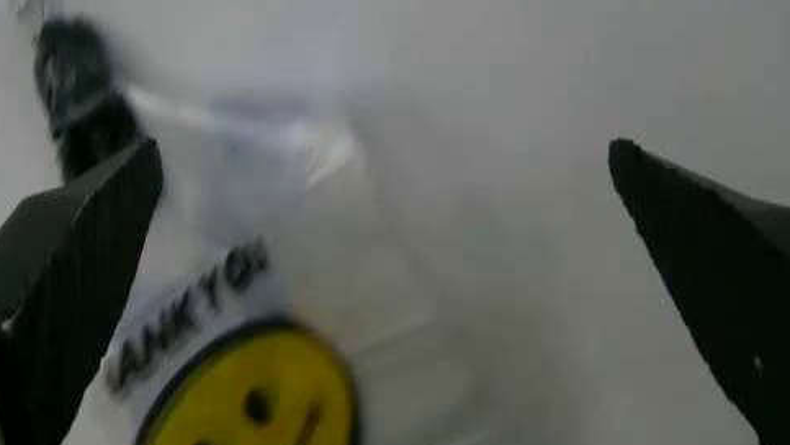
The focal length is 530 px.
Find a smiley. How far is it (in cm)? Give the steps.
Pixel: (254, 424)
Edges: (151, 410), (356, 413)
Size in the image = √((356 - 151)² + (413 - 410)²) = 205 px
Real size ≈ 12.0 cm
Distance = focal length · real size / size in the image = 530 · 12.0 / 205 = 31.0 cm
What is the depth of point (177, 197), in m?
0.327
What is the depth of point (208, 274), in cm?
32.2
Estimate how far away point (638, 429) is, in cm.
30.5
